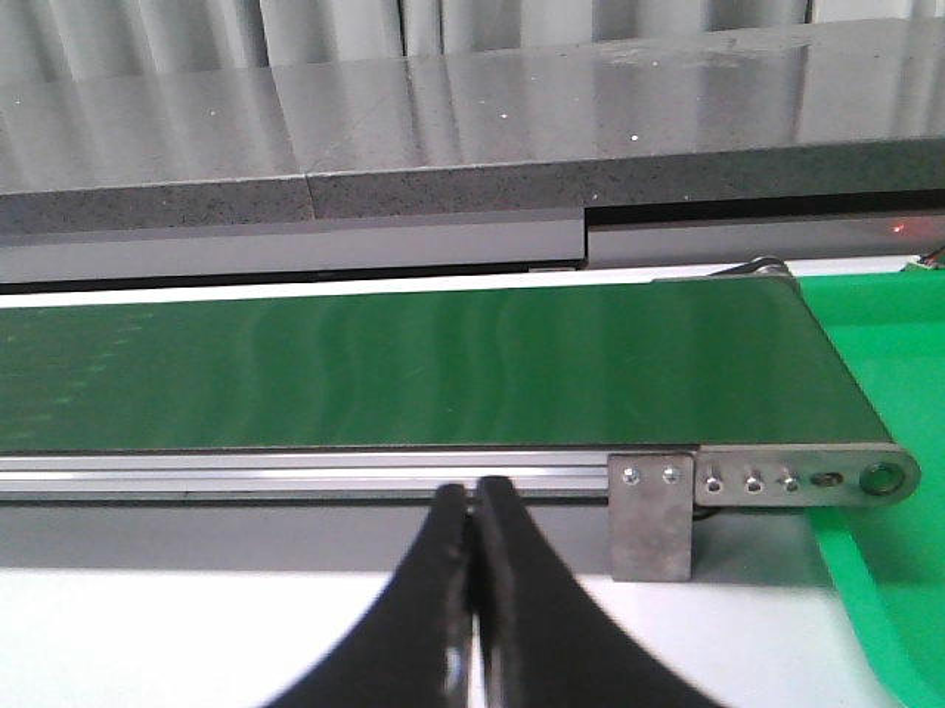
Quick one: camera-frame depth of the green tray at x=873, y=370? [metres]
The depth is 0.426m.
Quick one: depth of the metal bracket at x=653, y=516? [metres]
The depth is 0.296m.
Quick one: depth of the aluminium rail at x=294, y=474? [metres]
The depth is 0.311m.
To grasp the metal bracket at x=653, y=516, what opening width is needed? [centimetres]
Looks like 3.3cm.
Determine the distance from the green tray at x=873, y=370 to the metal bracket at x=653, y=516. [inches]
Looks like 8.4in.
